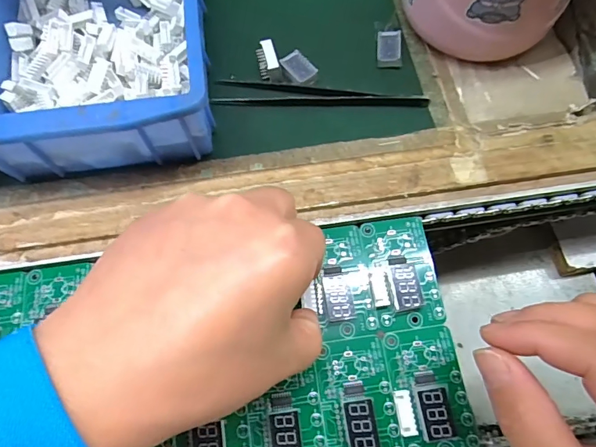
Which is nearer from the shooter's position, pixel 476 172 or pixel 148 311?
pixel 148 311

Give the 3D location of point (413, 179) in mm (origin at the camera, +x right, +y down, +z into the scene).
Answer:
(67, -25, 247)

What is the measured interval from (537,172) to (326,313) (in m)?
0.149

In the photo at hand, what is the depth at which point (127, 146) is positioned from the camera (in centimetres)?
23.1

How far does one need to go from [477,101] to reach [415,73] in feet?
0.141

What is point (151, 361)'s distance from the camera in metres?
0.124

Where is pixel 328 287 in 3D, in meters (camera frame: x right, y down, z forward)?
(0.017, 0.035, 0.235)

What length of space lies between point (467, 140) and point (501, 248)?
14.0cm

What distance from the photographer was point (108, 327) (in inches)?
4.98

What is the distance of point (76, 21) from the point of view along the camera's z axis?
0.270m

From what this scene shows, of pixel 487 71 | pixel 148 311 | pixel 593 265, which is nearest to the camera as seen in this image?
pixel 148 311

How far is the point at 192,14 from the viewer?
21.5 centimetres

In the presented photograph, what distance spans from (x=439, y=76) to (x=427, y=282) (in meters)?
0.135

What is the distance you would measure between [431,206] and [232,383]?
15.9 centimetres

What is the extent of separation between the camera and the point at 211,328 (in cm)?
13.2

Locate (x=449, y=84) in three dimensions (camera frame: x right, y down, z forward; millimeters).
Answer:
(98, -89, 274)

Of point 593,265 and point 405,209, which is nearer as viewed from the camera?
point 405,209

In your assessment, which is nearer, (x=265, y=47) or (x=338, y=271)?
(x=338, y=271)

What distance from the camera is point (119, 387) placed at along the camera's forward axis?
12.0 cm

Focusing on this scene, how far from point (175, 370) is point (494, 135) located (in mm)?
225

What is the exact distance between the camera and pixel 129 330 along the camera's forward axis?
127 millimetres

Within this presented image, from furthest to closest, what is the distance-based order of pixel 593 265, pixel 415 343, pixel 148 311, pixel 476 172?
pixel 593 265
pixel 476 172
pixel 415 343
pixel 148 311

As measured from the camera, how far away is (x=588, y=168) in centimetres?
25.1
